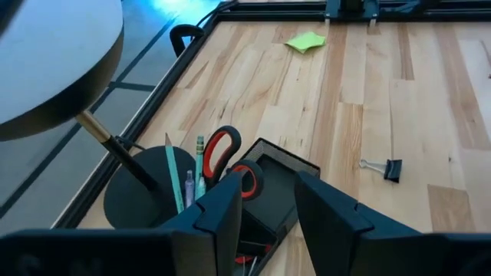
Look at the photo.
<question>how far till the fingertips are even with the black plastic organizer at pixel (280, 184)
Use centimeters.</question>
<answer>About 23.2 centimeters.</answer>
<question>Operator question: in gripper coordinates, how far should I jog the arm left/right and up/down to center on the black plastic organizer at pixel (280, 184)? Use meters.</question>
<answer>Go 0.039 meters to the right and 0.134 meters down.</answer>
